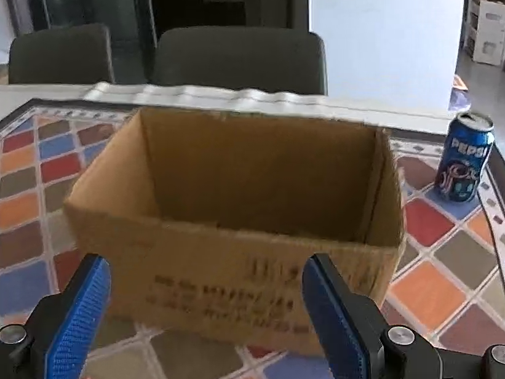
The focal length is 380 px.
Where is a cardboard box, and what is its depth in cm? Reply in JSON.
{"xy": [208, 212], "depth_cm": 41.1}
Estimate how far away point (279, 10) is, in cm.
150.8
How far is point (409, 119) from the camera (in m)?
0.602
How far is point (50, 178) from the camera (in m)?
0.549
